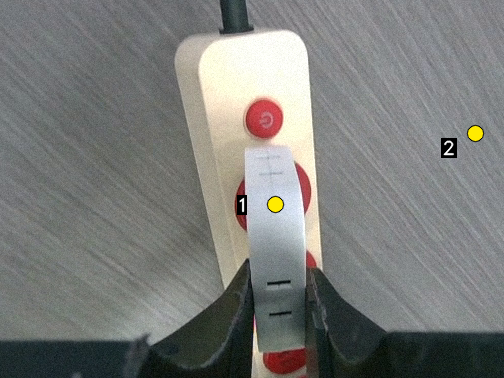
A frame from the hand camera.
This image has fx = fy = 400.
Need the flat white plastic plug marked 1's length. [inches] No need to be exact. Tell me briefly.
close to 3 inches
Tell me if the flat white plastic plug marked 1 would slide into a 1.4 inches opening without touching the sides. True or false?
true
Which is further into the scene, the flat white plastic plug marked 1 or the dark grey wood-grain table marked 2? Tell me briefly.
The dark grey wood-grain table is more distant.
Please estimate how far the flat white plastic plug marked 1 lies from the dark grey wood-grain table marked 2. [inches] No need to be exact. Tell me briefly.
They're about 10 inches apart.
